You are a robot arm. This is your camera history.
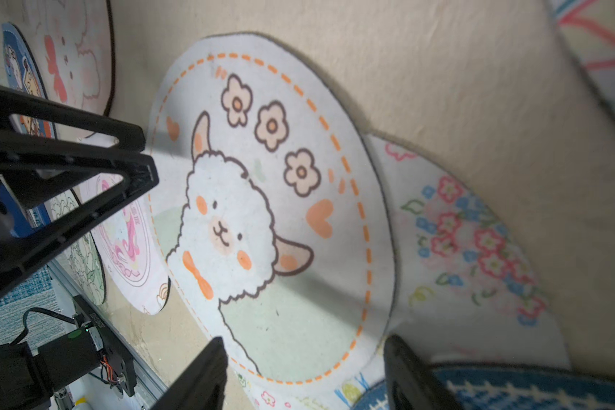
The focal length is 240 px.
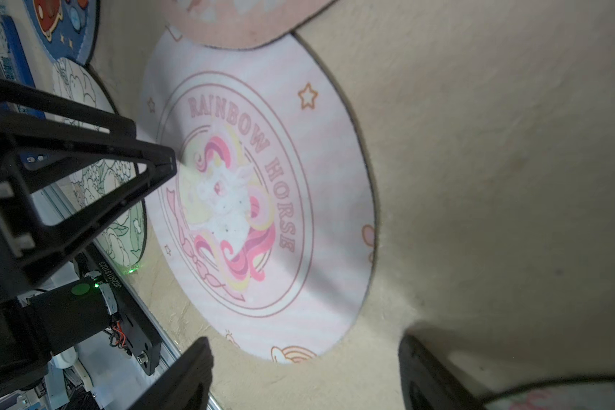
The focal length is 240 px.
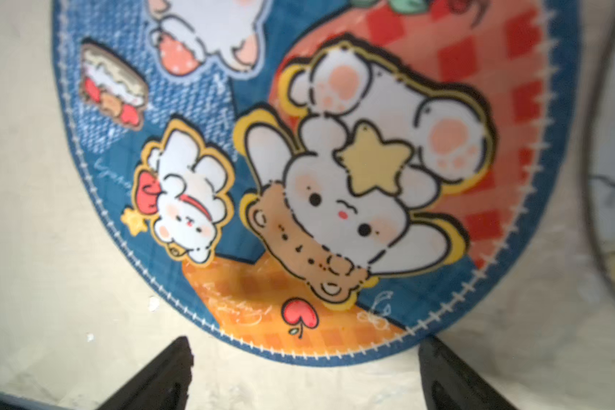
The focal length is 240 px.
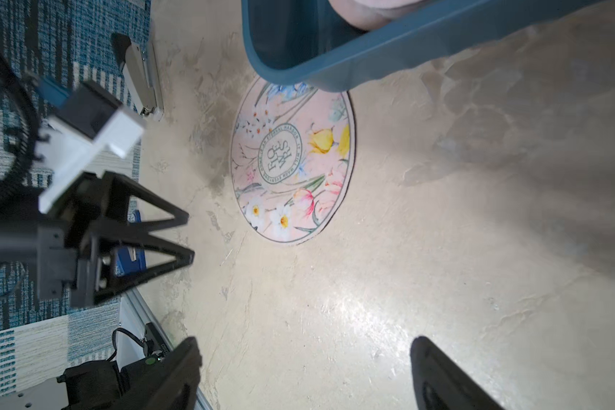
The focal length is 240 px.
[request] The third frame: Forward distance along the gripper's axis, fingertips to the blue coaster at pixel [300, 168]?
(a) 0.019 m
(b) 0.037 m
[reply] (a) 0.019 m
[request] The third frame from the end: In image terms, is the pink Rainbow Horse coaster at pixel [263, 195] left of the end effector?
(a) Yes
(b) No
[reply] (a) Yes
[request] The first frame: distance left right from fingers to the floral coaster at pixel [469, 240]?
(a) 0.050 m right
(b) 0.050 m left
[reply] (a) 0.050 m right
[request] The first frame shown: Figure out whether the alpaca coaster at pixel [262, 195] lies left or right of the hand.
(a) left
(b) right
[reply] (a) left
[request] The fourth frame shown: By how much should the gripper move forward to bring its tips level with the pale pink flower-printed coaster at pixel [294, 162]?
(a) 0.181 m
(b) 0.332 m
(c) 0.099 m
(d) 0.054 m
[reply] (a) 0.181 m
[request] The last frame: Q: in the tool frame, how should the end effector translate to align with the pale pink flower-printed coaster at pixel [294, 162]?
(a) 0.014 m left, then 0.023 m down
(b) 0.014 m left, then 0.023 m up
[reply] (b) 0.014 m left, then 0.023 m up
